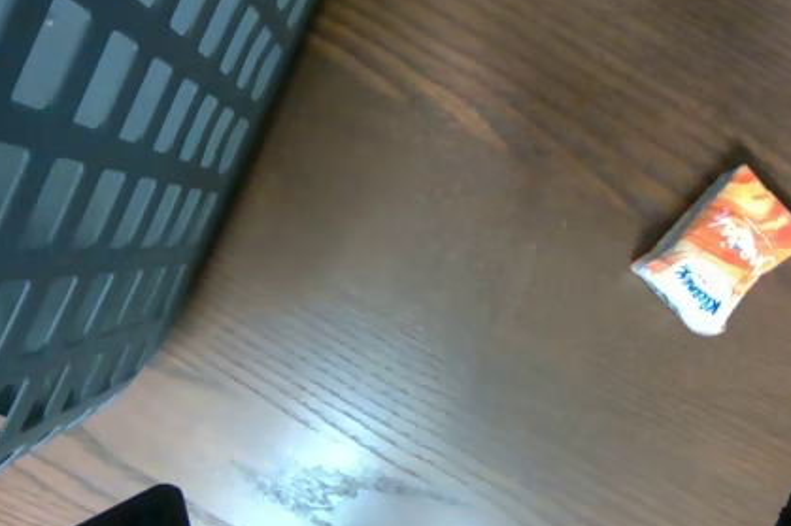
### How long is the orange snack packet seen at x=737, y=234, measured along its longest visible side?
7.4 centimetres

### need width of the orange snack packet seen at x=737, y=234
4.7 centimetres

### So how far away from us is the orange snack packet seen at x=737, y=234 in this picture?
29.8 centimetres

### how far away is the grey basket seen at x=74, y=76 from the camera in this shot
14.9 centimetres

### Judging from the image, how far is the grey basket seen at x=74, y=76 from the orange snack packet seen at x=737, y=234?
27.1 centimetres

